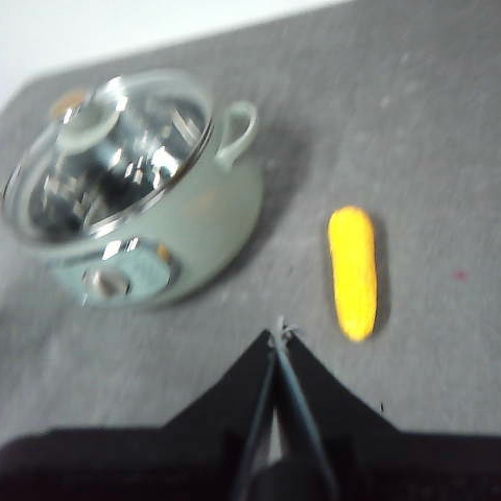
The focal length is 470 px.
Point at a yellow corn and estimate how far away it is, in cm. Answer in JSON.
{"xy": [351, 227], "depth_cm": 42.7}
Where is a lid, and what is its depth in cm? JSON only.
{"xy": [135, 151], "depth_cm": 55.9}
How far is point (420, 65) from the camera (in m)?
0.584
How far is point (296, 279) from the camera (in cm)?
46.4
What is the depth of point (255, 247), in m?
0.505
